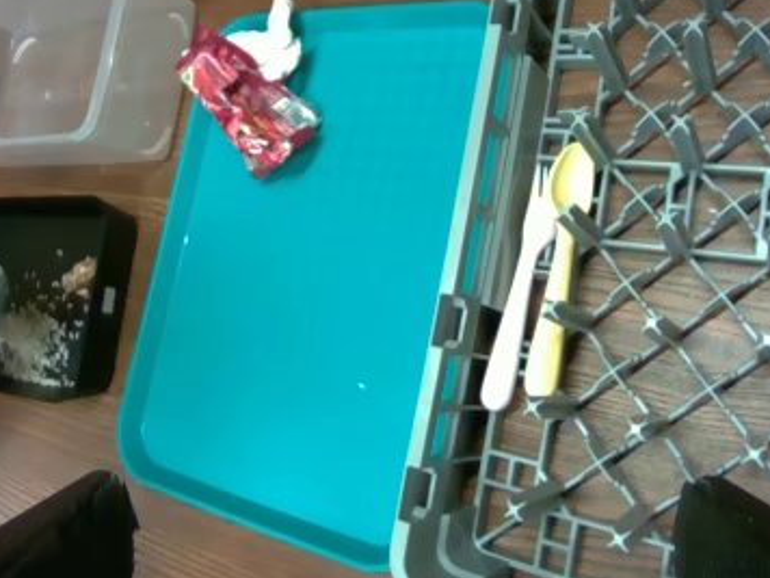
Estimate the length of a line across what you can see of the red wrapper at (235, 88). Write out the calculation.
Actual size ≈ 12.3 cm
Opposite edges: (193, 39), (290, 152)
Size in the image = √((290 - 193)² + (152 - 39)²) = 149 px
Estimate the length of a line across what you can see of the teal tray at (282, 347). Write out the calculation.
Actual size ≈ 41.5 cm
Opposite edges: (247, 524), (342, 9)
Size in the image = √((342 - 247)² + (524 - 9)²) = 524 px
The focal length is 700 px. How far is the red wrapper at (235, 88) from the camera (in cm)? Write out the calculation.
Distance = focal length × actual size / size in the image = 700 × 12.3 / 149 = 57.8 cm
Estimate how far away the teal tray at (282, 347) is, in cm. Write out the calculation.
Distance = focal length × actual size / size in the image = 700 × 41.5 / 524 = 55.4 cm
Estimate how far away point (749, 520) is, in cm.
7.7
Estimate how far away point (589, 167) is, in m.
0.445
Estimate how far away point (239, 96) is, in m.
0.556
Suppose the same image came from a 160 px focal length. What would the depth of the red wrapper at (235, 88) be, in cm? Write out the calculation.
Distance = focal length × actual size / size in the image = 160 × 12.3 / 149 = 13.2 cm
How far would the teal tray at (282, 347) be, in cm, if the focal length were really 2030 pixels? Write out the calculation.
Distance = focal length × actual size / size in the image = 2030 × 41.5 / 524 = 160.8 cm
